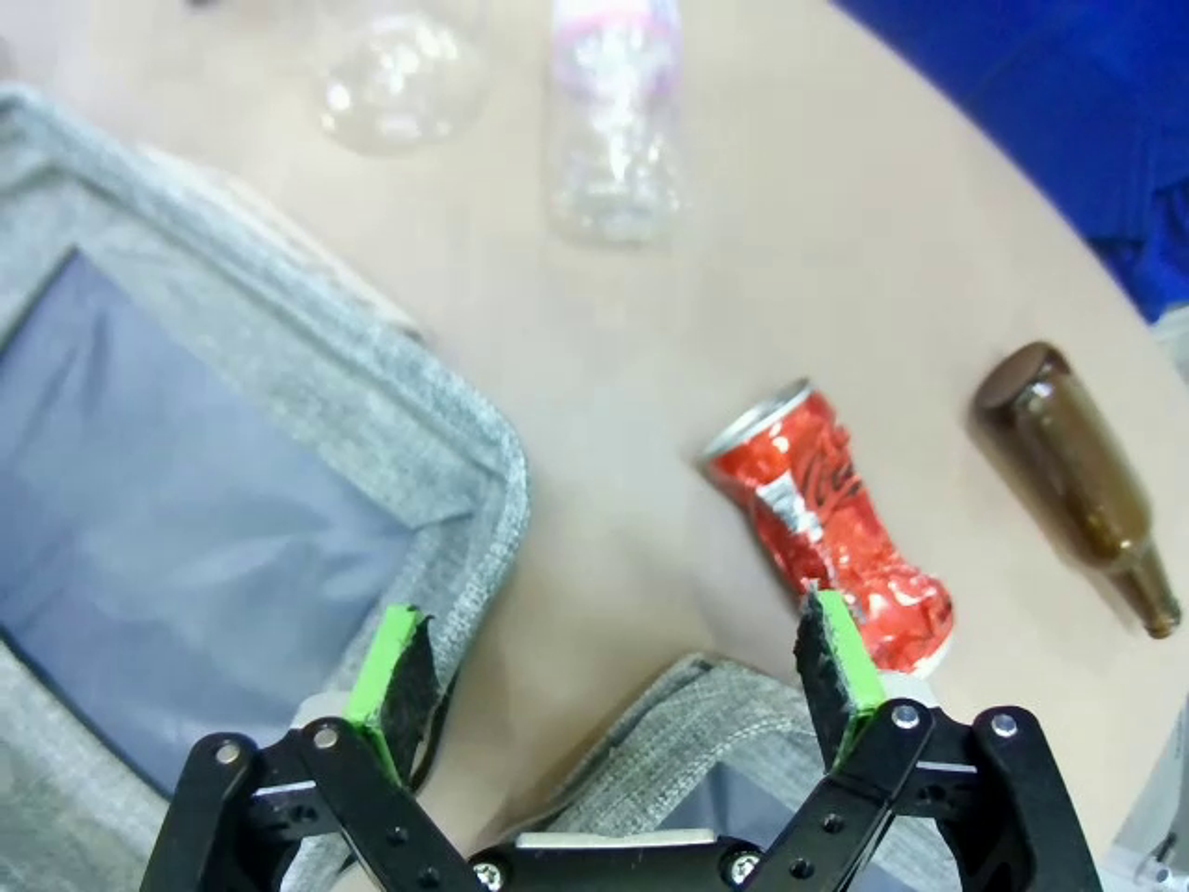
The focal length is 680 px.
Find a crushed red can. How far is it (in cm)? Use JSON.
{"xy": [783, 463], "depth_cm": 22.8}
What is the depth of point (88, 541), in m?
0.226
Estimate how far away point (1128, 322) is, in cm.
33.0
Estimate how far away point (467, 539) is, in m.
0.242
